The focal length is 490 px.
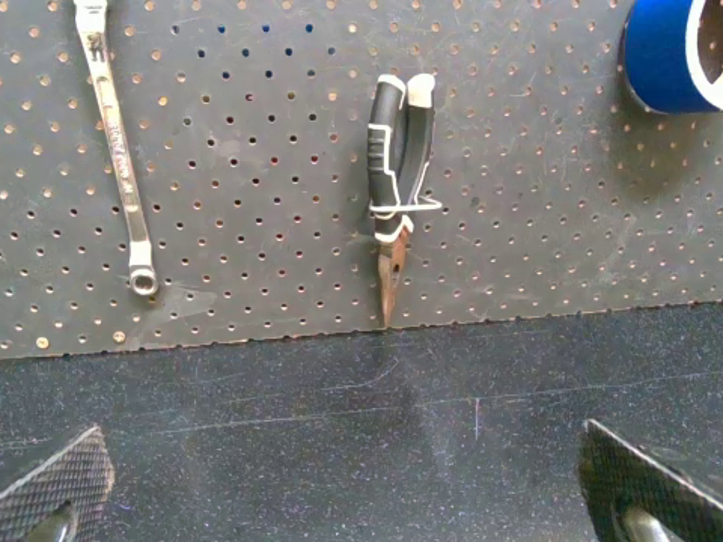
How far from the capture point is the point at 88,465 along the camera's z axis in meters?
0.086

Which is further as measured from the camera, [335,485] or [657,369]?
[657,369]

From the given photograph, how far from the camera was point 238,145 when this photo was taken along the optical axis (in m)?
0.305

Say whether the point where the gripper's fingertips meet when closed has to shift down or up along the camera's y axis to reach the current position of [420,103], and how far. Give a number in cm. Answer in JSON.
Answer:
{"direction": "up", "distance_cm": 13.9}

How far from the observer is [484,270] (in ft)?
1.218

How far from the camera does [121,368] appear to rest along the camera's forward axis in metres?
0.326

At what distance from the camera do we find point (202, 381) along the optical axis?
1.049 feet

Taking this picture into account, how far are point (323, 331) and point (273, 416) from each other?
8.4 centimetres

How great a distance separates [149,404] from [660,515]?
0.956 ft

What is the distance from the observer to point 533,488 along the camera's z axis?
10.31 inches

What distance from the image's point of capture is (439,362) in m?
0.346

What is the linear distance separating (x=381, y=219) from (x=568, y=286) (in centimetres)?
17.8

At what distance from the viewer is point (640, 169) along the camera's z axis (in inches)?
14.33

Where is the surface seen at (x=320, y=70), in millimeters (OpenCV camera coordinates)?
(-26, -123, 298)

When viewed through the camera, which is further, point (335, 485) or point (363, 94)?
point (363, 94)

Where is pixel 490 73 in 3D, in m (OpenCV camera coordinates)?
(0.082, -0.127, 0.319)

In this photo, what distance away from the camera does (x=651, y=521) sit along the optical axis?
78mm

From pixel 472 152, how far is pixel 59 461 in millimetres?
308

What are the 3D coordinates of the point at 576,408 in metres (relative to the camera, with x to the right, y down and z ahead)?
(0.134, 0.086, 0.312)

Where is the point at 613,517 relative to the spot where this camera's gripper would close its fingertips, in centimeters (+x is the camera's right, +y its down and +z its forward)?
(5.0, 0.7, -0.8)

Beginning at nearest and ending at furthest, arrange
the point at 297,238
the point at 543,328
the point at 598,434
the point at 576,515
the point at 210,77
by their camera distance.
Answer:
the point at 598,434, the point at 576,515, the point at 210,77, the point at 297,238, the point at 543,328

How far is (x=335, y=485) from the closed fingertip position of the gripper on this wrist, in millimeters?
180

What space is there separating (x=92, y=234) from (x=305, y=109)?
15.9 centimetres

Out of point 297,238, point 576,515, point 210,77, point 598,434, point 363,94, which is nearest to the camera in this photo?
point 598,434

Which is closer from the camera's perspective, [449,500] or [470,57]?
[449,500]

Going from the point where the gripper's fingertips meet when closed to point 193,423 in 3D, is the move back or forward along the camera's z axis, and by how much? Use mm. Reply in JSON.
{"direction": "forward", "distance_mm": 193}

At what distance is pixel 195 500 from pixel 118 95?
0.233 m
